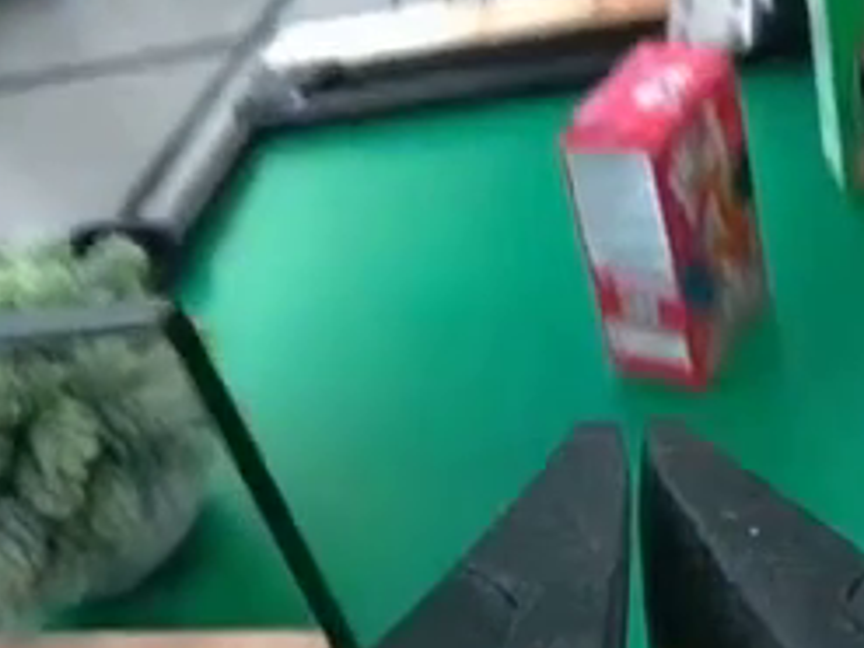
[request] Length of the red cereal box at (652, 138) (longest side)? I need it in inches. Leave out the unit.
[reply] 5
